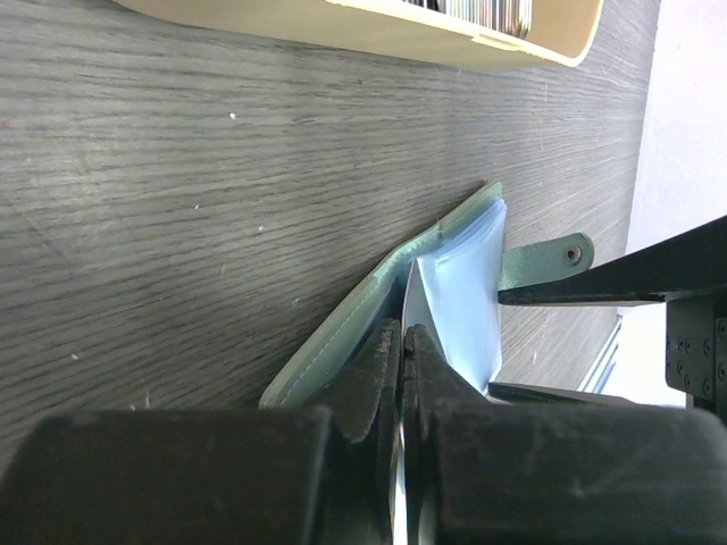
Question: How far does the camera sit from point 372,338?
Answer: 13.0cm

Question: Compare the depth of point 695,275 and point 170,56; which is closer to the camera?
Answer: point 170,56

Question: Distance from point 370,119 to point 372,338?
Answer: 6.4cm

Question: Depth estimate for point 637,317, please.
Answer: 64.9cm

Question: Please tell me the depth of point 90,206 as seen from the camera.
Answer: 8.8cm

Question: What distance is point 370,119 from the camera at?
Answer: 14.5cm

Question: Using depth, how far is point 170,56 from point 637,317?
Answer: 70.2cm

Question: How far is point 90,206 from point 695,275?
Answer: 16.3cm

